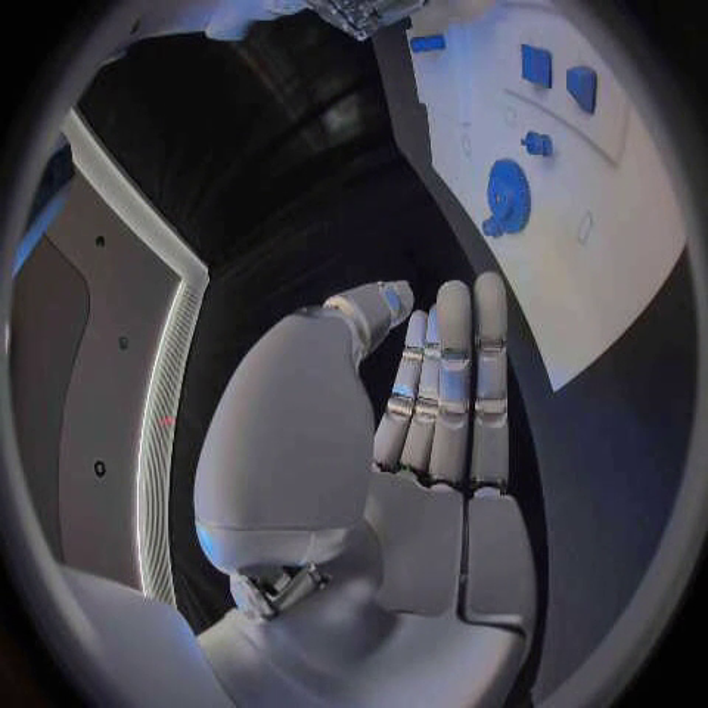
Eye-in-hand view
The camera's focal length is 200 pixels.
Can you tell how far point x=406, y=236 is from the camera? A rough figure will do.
Around 32 in.
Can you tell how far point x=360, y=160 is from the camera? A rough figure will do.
Around 40 in.
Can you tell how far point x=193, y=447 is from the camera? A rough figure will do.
Around 39 in.
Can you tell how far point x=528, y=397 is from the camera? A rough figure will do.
Around 8 in.
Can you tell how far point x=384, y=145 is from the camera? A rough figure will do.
Around 37 in.
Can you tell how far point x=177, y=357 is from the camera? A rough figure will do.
Around 45 in.
